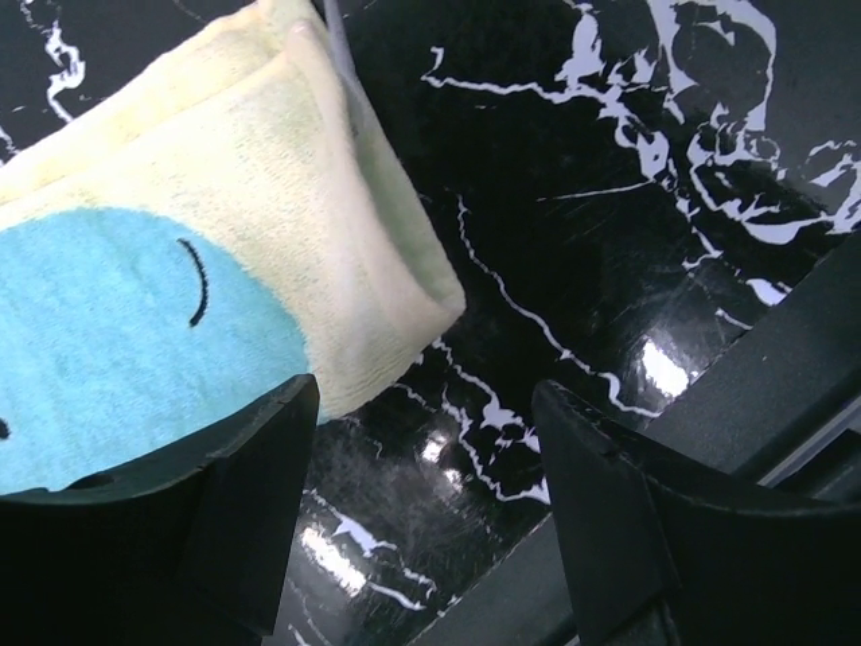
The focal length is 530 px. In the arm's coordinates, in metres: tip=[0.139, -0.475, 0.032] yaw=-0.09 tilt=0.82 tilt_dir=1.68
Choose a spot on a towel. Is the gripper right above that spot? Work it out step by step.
Towel: pixel (217, 238)
Where the gripper would land: (438, 384)
Gap right in the picture ≈ -0.072 m
Gap up in the picture ≈ 0.046 m
Picture right, in the arm's axes = (cos(yaw), sin(yaw)) = (cos(-0.09), sin(-0.09)) = (0.996, -0.090)
Picture up, in the arm's axes = (-sin(yaw), cos(yaw)) = (0.090, 0.996)
Move = gap right × picture right + gap up × picture up = -0.072 × (0.996, -0.090) + 0.046 × (0.090, 0.996) = (-0.068, 0.052) m
New position = tip + move = (0.139, -0.475) + (-0.068, 0.052) = (0.071, -0.423) m
Distance to move = √((-0.068)² + 0.052²) = 0.086 m
Lined up (within 0.02 m)? 0.086 ≥ 0.02, so no
